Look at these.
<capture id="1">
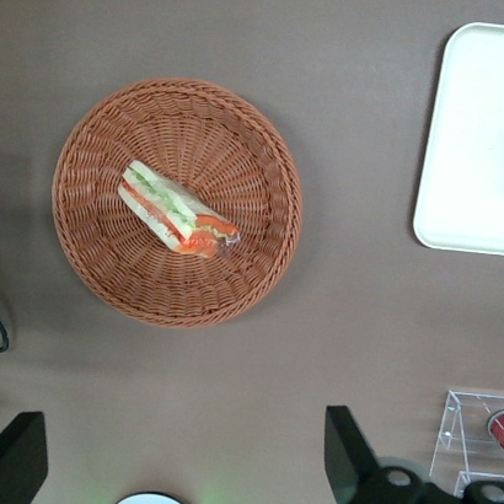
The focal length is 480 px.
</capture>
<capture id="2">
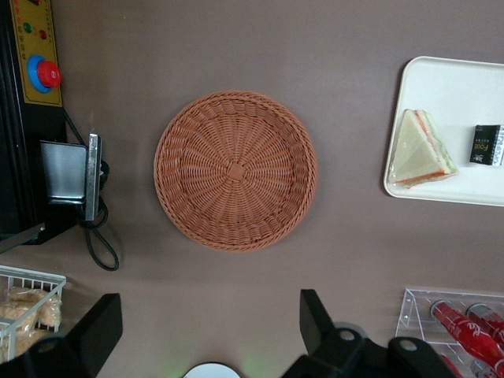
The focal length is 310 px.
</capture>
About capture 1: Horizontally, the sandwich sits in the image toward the left.
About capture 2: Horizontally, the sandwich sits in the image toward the right.
